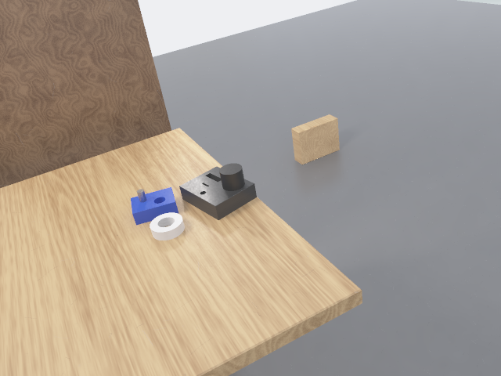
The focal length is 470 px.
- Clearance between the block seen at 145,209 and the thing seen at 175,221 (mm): 18 millimetres
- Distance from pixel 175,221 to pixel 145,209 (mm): 75 millimetres
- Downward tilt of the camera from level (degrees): 31°
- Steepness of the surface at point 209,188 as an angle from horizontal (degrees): 3°
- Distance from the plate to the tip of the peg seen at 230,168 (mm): 37 millimetres
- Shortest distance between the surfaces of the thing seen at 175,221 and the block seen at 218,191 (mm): 49 millimetres
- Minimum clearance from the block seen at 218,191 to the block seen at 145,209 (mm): 15 millimetres
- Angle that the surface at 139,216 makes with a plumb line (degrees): 1°
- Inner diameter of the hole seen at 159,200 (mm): 23 millimetres
